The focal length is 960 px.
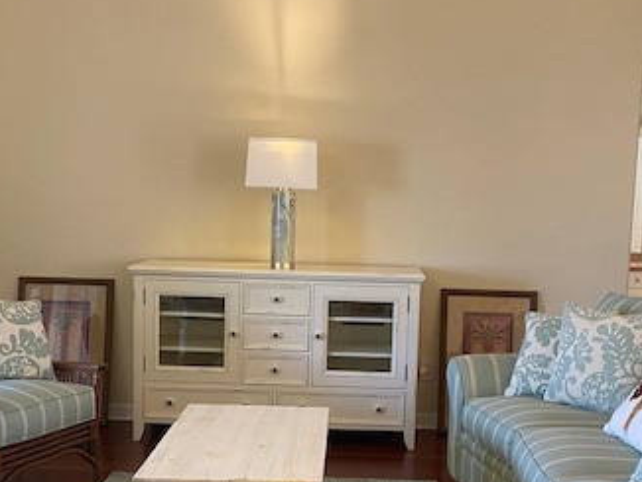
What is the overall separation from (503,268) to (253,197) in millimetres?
1336

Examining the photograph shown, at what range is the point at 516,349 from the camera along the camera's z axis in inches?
193

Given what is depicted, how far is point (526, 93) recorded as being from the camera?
4920 millimetres

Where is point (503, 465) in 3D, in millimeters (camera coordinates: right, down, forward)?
(622, 764, 3230)

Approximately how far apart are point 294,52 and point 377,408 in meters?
1.82

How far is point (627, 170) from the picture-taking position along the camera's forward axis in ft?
16.1

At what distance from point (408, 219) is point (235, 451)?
8.06 ft

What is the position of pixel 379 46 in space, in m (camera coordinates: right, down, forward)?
(0.29, -0.97, 4.92)

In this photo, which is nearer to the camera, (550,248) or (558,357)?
(558,357)

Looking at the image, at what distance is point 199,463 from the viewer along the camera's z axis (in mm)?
2584

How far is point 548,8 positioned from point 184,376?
8.36 ft

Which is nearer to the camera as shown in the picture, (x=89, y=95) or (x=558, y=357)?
(x=558, y=357)

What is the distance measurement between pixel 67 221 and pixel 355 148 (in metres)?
1.53

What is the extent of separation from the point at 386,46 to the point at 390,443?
1981 mm

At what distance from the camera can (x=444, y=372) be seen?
16.3 feet

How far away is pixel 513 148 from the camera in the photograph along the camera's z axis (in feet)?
16.2

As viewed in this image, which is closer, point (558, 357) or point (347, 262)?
point (558, 357)

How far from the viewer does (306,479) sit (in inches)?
97.1

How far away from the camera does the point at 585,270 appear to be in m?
4.98

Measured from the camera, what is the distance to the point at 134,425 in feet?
15.3

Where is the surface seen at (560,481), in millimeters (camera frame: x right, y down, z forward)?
(660, 661, 2604)
